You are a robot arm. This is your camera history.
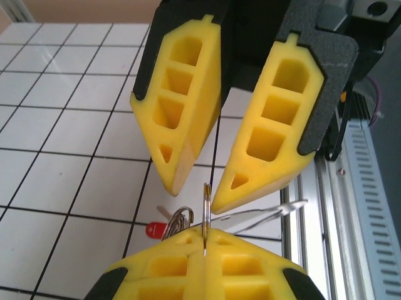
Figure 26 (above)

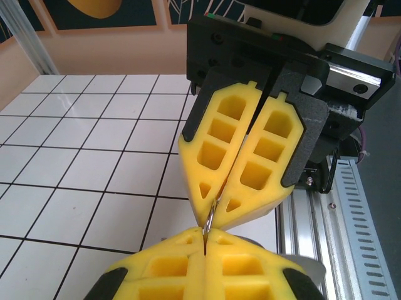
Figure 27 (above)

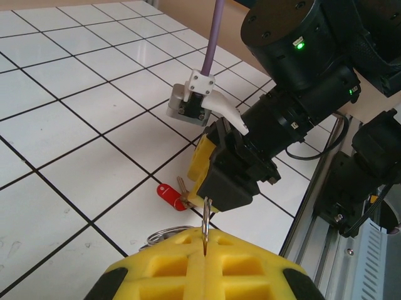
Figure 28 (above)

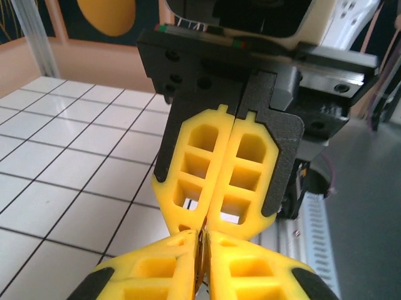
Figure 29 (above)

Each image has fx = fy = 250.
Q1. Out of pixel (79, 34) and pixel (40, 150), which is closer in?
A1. Of pixel (79, 34) and pixel (40, 150), nearest the camera position is pixel (40, 150).

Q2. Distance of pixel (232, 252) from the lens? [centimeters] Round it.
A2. Relative to the camera, pixel (232, 252) sits at a depth of 7 cm.

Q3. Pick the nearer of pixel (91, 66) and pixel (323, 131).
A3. Of pixel (91, 66) and pixel (323, 131), nearest the camera position is pixel (323, 131).

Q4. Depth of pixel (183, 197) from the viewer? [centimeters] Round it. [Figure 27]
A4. Pixel (183, 197) is at a depth of 42 cm.

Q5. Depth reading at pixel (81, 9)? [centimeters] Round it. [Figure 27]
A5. The depth at pixel (81, 9) is 67 cm.

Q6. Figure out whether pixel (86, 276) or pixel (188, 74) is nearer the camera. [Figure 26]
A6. Between pixel (188, 74) and pixel (86, 276), the one more in the foreground is pixel (188, 74).

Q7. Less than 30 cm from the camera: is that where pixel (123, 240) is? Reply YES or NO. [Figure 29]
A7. NO

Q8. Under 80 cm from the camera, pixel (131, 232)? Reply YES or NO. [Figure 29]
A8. YES

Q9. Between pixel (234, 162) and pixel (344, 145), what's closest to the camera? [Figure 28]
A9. Out of pixel (234, 162) and pixel (344, 145), closest to the camera is pixel (234, 162).

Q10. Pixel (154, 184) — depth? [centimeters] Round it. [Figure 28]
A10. Looking through the camera, pixel (154, 184) is about 34 cm away.

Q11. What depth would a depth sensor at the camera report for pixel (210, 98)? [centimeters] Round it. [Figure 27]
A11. In camera coordinates, pixel (210, 98) has a depth of 11 cm.

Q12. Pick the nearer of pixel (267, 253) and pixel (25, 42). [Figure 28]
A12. Looking at pixel (267, 253) and pixel (25, 42), the camera sits closer to pixel (267, 253).

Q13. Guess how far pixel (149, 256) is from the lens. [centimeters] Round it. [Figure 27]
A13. Pixel (149, 256) has a depth from the camera of 7 cm.

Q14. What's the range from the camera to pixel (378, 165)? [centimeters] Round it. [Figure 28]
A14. The depth of pixel (378, 165) is 35 cm.

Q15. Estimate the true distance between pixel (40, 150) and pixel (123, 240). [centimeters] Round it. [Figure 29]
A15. distance from pixel (40, 150) to pixel (123, 240) is roughly 30 cm

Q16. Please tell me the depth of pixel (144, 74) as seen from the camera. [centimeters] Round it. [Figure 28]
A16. Pixel (144, 74) is at a depth of 51 cm.

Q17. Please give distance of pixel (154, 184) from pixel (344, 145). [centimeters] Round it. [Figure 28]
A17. Pixel (154, 184) and pixel (344, 145) are 45 cm apart.

